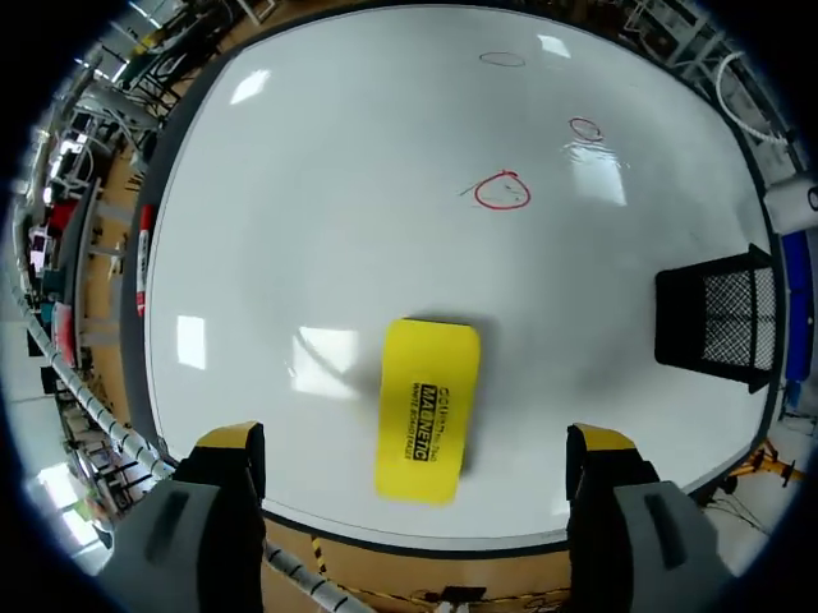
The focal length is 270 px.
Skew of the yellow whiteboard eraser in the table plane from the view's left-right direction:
84 deg
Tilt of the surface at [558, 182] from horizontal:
0 deg
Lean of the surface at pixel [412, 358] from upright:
85 deg
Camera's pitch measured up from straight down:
7 deg
